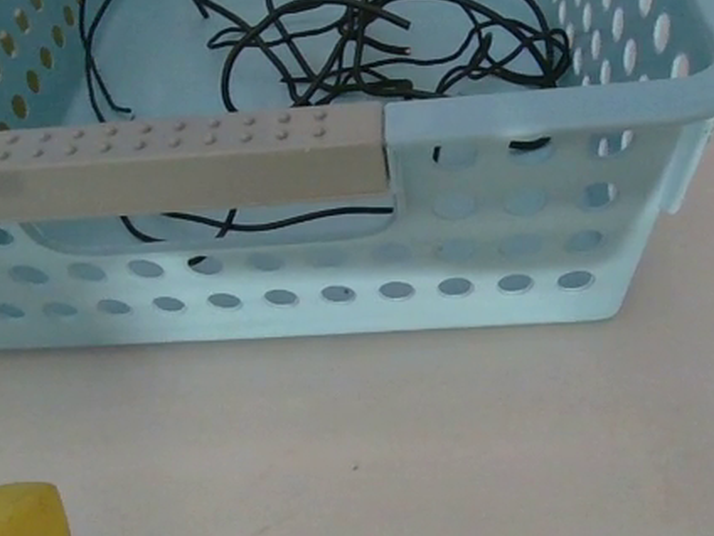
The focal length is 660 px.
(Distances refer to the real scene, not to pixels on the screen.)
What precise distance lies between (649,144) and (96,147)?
0.322ft

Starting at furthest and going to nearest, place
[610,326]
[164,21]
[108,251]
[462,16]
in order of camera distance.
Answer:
[164,21], [462,16], [610,326], [108,251]

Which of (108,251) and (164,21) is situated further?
(164,21)

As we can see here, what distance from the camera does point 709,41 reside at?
0.119 m

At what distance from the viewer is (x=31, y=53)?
247mm

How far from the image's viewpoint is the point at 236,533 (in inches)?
6.14

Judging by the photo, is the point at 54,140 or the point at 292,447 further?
the point at 292,447

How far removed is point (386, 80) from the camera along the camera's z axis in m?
0.250

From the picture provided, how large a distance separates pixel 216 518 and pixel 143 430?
3.4cm

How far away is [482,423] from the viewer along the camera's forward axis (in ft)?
0.538

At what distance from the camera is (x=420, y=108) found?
113 mm

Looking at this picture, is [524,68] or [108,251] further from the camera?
[524,68]

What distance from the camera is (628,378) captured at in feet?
0.544

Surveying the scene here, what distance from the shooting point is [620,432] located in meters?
0.157

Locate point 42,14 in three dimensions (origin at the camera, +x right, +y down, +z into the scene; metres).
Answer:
(-0.119, -0.096, 0.256)

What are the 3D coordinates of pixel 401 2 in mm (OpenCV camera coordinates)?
(19, -114, 286)

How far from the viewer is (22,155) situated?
0.120 m

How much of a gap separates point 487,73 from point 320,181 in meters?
0.143

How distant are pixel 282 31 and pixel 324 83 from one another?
0.134 ft

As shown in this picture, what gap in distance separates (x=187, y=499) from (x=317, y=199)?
0.085m

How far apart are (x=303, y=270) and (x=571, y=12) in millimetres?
140

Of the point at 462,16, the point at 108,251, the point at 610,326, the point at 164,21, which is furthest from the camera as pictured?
the point at 164,21

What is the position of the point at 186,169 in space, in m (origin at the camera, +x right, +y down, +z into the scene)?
(-0.030, -0.018, 0.120)
